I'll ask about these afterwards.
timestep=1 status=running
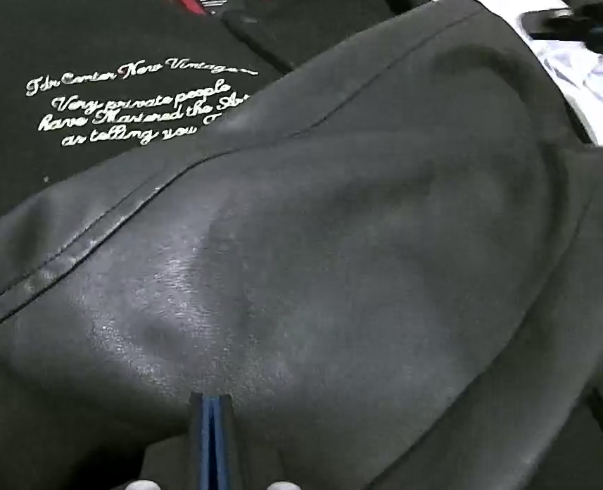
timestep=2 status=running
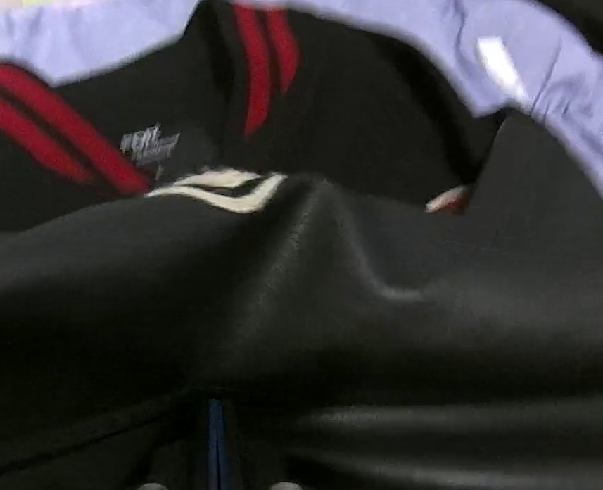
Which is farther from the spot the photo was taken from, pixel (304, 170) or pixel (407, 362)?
Pixel (304, 170).

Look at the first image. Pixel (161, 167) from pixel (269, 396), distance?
8.1 centimeters.

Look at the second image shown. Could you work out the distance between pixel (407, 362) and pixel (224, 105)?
14.6 centimeters.

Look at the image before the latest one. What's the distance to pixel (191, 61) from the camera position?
24.3 centimeters.

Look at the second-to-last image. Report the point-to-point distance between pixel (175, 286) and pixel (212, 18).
26.0 centimeters.

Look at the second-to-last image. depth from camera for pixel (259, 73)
25.9 centimeters.

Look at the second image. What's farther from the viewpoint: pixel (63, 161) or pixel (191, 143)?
Pixel (191, 143).

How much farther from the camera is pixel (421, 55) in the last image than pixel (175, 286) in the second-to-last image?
10.5 centimeters.

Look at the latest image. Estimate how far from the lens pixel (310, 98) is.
19.9 centimeters.

